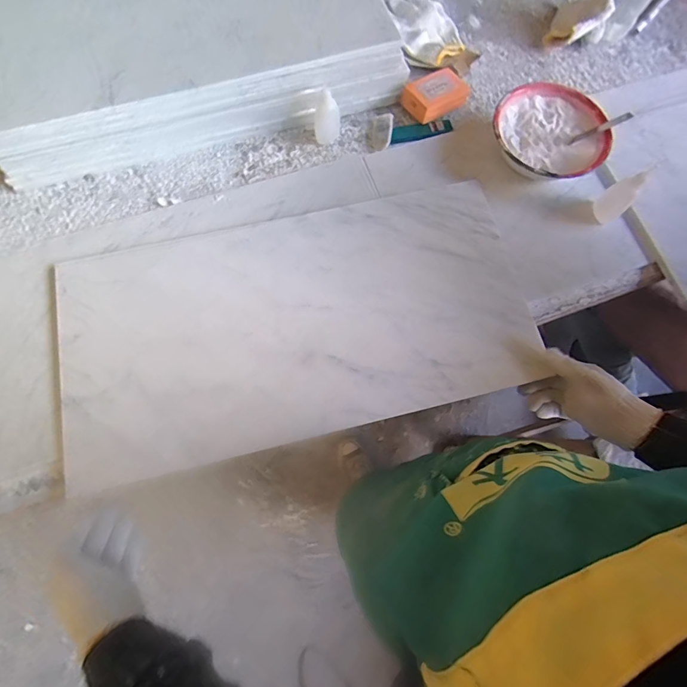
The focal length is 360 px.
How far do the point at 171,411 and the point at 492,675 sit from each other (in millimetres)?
405

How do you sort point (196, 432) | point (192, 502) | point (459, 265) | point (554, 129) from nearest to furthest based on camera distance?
point (196, 432) < point (459, 265) < point (554, 129) < point (192, 502)

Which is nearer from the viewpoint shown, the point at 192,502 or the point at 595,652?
the point at 595,652

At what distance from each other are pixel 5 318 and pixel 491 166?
0.71 metres

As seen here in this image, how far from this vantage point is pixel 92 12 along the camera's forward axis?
0.52 metres

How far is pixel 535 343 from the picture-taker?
0.48 m

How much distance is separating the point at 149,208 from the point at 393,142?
381mm

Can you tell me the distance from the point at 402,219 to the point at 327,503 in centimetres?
93.9

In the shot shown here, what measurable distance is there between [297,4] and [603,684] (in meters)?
0.76

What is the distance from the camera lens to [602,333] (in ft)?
2.71

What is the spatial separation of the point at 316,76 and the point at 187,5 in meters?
0.22

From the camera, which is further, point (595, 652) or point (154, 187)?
point (154, 187)

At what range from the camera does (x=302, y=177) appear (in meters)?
0.56

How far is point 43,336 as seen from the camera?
0.48 m

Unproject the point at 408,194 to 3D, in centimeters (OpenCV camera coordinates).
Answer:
(9.5, -21.9, 53.6)

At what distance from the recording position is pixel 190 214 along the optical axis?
0.53m

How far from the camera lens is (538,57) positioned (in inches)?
25.16

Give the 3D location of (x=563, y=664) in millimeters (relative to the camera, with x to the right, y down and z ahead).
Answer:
(95, 138, 157)

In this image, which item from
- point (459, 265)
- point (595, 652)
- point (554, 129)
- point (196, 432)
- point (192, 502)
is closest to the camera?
point (595, 652)

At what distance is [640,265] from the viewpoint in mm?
527

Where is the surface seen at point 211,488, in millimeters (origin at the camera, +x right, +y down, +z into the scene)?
(-414, 455, 1141)

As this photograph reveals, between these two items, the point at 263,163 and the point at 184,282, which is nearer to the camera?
the point at 184,282

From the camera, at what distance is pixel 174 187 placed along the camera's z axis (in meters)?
0.55
